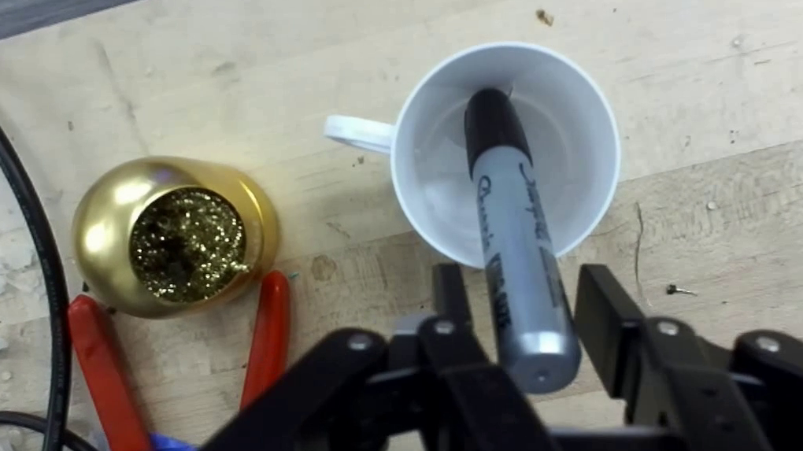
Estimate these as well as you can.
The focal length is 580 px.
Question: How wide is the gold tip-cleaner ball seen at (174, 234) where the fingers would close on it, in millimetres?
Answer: 82

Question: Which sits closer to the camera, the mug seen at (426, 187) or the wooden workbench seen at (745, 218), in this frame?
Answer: mug

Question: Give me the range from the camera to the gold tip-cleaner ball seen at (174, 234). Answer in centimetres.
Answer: 22.2

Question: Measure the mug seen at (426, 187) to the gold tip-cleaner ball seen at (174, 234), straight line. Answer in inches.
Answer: 3.9

